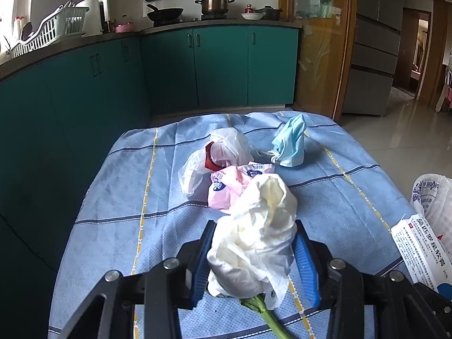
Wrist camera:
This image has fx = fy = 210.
Operator: If y counts upward from the bottom of the image, does max(y of the white tissue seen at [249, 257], y of the pink tissue pack) equal the y of the white tissue?
Robot: no
Operator: If the screen darkens row by row starting at the bottom, which of the blue face mask or the white tissue goes dark first?
Robot: the white tissue
Operator: Dragging both straight at the camera, does the white tissue reach it before the pink tissue pack?
Robot: yes
